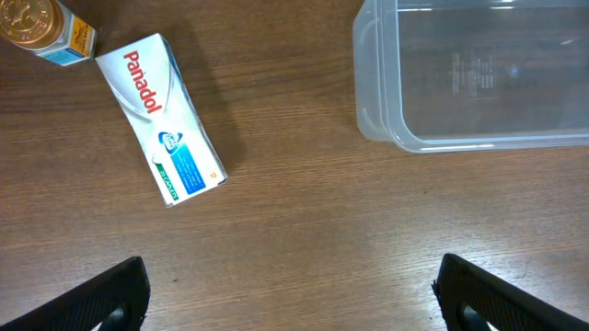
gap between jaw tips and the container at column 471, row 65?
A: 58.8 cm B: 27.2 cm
B
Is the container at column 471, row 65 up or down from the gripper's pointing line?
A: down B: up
B
